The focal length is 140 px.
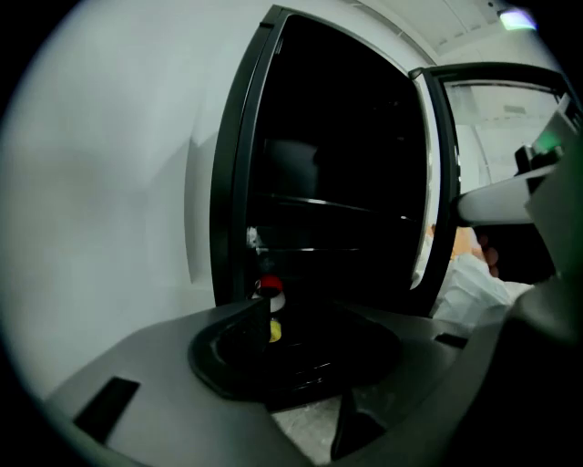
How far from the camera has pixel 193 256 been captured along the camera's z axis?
0.409m

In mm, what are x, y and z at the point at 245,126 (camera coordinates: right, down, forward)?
(-48, -102, 111)

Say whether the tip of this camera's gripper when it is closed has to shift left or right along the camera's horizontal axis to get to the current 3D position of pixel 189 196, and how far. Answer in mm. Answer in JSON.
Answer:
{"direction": "left", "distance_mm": 339}

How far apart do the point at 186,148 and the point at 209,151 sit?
0.089 meters

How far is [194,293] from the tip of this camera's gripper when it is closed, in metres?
0.468

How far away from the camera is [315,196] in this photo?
463mm

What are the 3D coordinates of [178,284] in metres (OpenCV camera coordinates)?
(-0.389, 0.177, 0.364)

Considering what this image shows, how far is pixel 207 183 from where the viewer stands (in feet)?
1.332

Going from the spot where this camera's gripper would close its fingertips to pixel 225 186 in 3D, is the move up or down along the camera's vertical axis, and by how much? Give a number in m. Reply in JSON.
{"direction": "up", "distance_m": 0.098}

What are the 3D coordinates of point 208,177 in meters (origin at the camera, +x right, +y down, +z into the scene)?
(-0.290, -0.181, 0.402)

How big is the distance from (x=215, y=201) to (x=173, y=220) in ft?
1.183

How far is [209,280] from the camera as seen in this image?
42.5 centimetres

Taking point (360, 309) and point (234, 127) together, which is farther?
point (234, 127)

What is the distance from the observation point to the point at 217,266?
0.122 meters

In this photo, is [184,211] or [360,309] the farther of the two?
[184,211]

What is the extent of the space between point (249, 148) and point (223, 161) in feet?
0.094

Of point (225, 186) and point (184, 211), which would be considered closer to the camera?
point (225, 186)

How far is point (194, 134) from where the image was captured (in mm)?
320

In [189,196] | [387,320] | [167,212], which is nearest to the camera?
[387,320]

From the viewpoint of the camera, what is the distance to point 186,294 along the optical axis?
1.232 ft

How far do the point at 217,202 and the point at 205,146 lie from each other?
17.14 inches

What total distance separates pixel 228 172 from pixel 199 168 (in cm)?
40.4

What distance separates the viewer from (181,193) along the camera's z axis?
0.329 m

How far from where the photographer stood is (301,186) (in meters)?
0.443

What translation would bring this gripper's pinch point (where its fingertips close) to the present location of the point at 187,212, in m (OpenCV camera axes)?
(-0.338, -0.110, 0.251)

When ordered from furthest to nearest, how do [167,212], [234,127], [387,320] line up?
[167,212] > [234,127] > [387,320]
